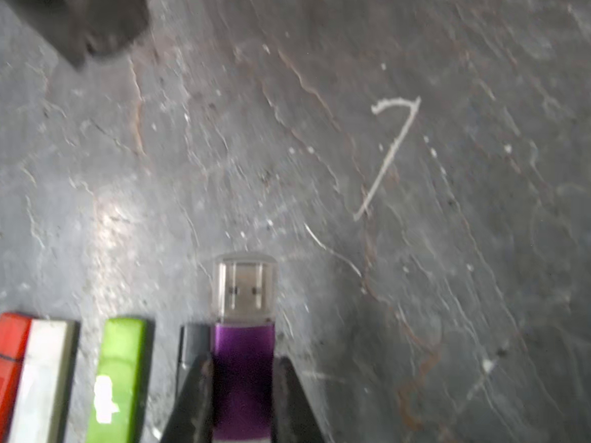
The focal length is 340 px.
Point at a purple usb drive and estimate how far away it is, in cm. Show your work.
Pixel: (244, 283)
Endpoints: (213, 351), (273, 352)
Apparent size = √((273 − 213)² + (352 − 351)²) = 60 px
Real size ≈ 1.6 cm
Depth = focal length × real size ÷ apparent size = 340 × 1.6 ÷ 60 = 9.1 cm
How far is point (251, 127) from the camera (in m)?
0.186
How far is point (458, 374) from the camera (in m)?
0.146
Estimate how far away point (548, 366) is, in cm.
14.3
